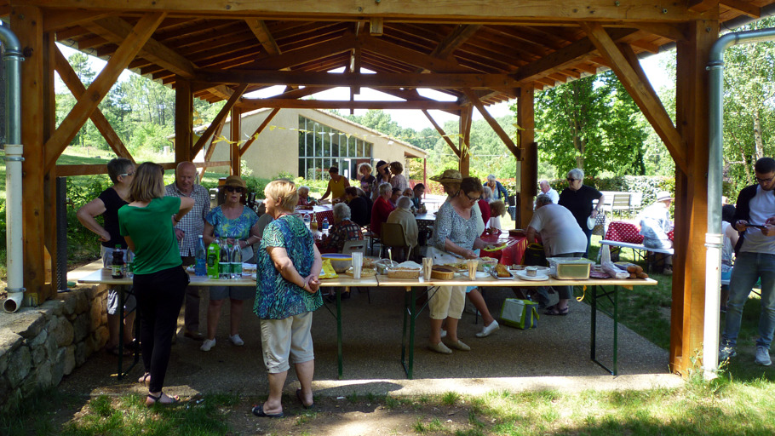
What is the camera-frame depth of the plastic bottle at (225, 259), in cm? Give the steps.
Opposite edges: (225, 238), (225, 279)
Actual span parallel to the image plane ≈ 27.3 cm
Span in the image = 279 − 238 = 41 px
Focal length ≈ 610 px
Distance = focal length × actual span ÷ span in the image = 610 × 27.3 ÷ 41 = 406.2 cm
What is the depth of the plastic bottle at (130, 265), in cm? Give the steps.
Opposite edges: (130, 250), (129, 278)
Actual span parallel to the image plane ≈ 18.7 cm
Span in the image = √((130 − 129)² + (278 − 250)²) = 28 px
Distance = focal length × actual span ÷ span in the image = 610 × 18.7 ÷ 28 = 407.4 cm
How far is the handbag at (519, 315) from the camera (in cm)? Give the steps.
Opposite edges: (499, 316), (538, 316)
Actual span parallel to the image plane ≈ 36.1 cm
Span in the image = 538 − 499 = 39 px
Distance = focal length × actual span ÷ span in the image = 610 × 36.1 ÷ 39 = 564.6 cm
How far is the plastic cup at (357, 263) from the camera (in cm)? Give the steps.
Opposite edges: (357, 251), (357, 279)
Actual span parallel to the image plane ≈ 19.0 cm
Span in the image = 279 − 251 = 28 px
Distance = focal length × actual span ÷ span in the image = 610 × 19.0 ÷ 28 = 413.9 cm
